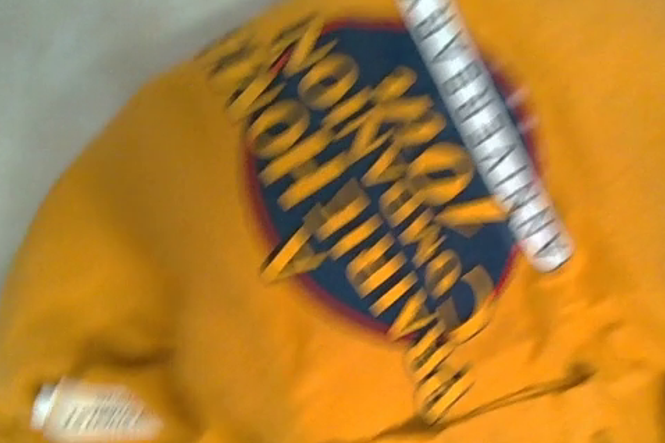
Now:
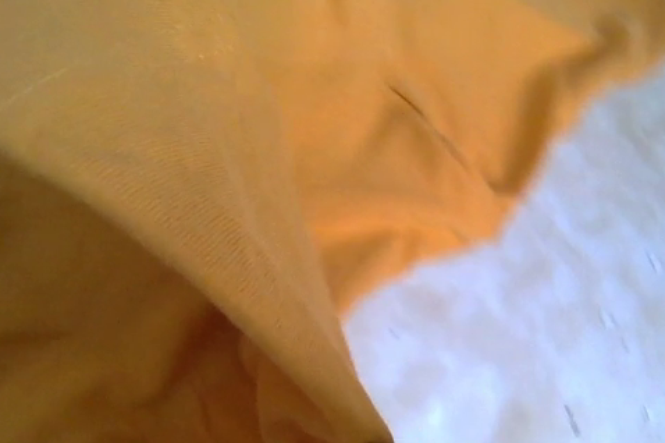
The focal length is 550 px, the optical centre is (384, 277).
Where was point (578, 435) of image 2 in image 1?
out of view
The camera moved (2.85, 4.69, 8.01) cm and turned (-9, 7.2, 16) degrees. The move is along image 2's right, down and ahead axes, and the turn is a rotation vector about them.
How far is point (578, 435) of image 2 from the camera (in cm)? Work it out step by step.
Match in image 1: out of view, so can't triangulate
Depth by eye ≈ 24.6 cm
